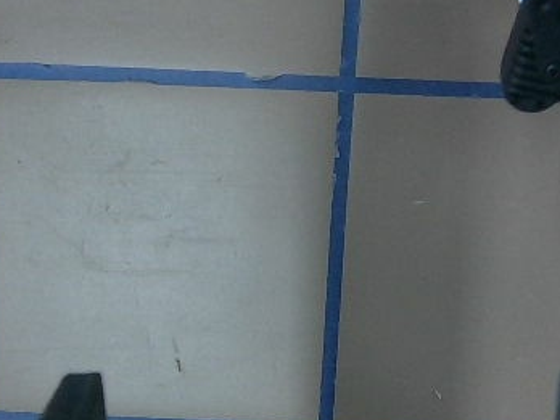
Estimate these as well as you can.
Input: For this image, determine the depth of the surface at <269, 13>.
[A] 18 inches
[B] 26 inches
Output: A
Input: Compute the depth of the surface at <206, 15> in camera coordinates.
[A] 18 inches
[B] 3 inches
[C] 10 inches
[D] 6 inches
Output: A
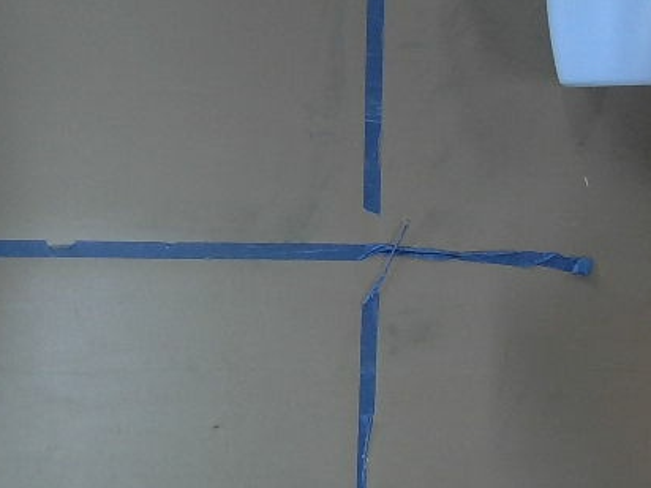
Input: For this image, determine the depth of the surface at <286, 232>.
[A] 5 inches
[B] 9 inches
[C] 17 inches
Output: C
Input: Compute the depth of the surface at <349, 106> in camera coordinates.
[A] 30 inches
[B] 17 inches
[C] 54 inches
Output: B
